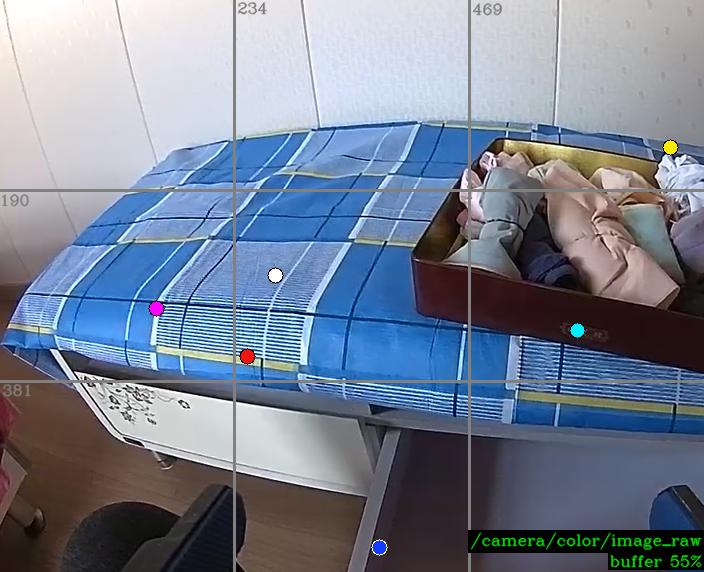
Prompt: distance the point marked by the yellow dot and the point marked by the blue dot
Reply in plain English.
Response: Around 68.0 cm, point to point.

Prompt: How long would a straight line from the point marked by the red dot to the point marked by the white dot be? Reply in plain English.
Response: Around 8.5 cm.

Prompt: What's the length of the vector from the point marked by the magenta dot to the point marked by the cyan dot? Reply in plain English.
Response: Around 39.5 cm.

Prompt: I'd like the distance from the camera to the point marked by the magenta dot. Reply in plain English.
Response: 47.6 cm.

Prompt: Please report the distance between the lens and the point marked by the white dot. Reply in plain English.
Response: It's about 47.1 cm away.

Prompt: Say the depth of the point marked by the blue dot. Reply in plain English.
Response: About 43.8 cm from the camera.

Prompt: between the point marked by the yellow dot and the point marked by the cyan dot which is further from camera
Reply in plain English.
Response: The point marked by the yellow dot is further away.

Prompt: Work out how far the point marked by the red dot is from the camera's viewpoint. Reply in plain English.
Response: Its depth is about 43.1 cm.

